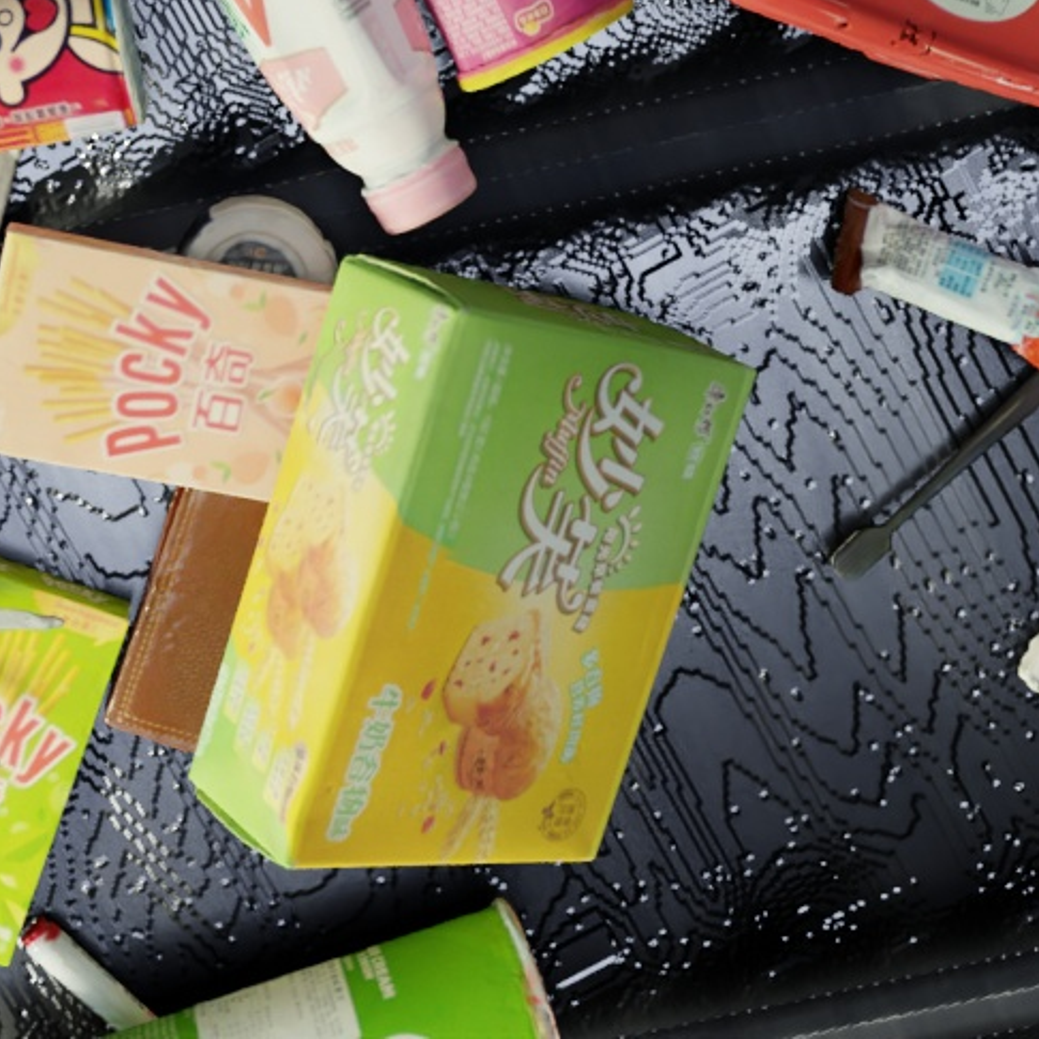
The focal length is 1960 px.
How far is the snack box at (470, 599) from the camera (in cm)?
72.3
